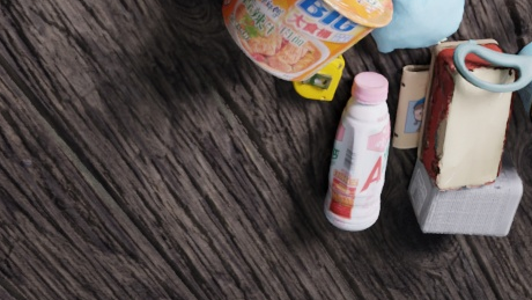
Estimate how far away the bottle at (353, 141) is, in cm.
125.2
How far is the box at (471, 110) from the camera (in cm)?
123.4
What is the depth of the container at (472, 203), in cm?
132.4
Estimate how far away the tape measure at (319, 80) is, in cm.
119.2
